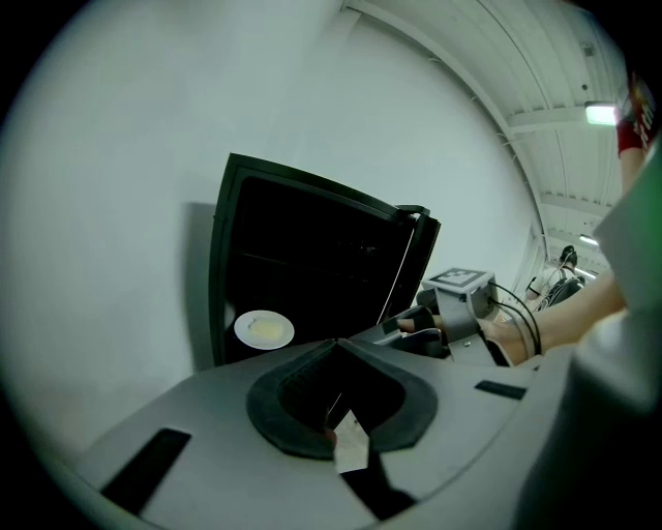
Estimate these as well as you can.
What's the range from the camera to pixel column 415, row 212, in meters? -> 0.276 m
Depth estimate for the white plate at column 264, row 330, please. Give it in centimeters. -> 35.0 cm
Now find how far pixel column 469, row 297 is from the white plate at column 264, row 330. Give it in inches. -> 15.8 in
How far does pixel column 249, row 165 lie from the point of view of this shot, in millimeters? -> 208 mm
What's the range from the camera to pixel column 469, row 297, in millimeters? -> 114 mm
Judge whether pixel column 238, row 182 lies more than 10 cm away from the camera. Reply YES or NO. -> YES
